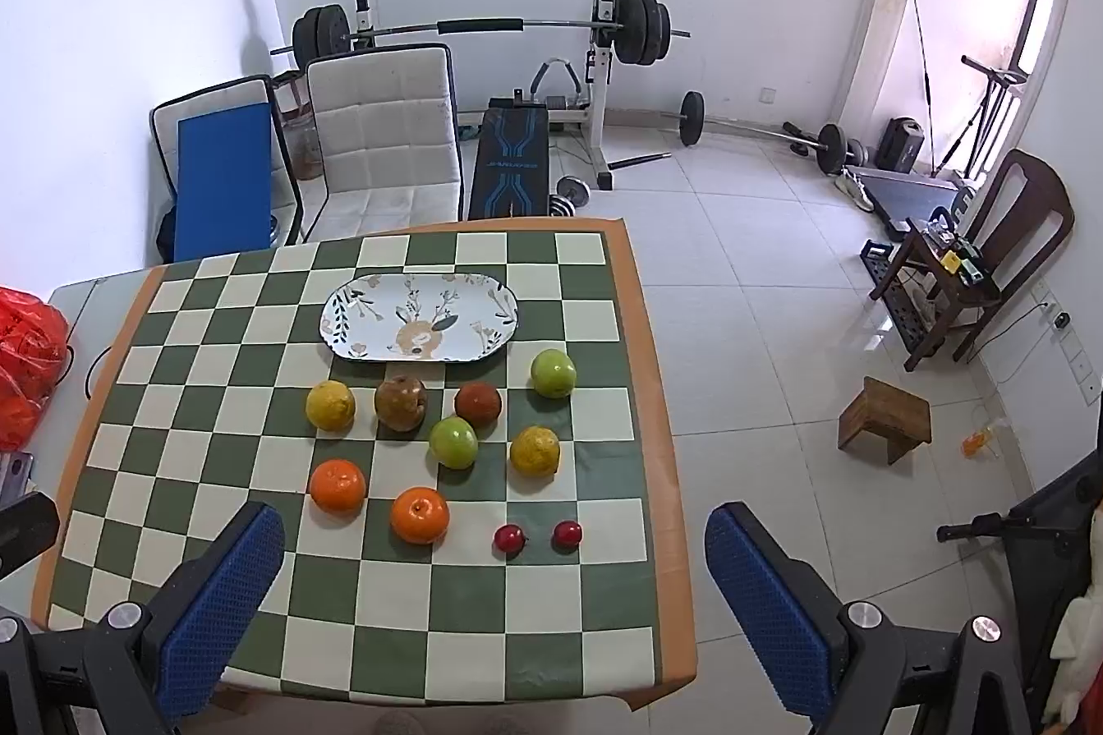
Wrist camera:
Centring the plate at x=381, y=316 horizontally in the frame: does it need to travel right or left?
right
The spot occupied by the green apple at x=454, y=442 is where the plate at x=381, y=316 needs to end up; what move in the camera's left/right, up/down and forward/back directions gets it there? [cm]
12 to the right, 15 down, 15 back
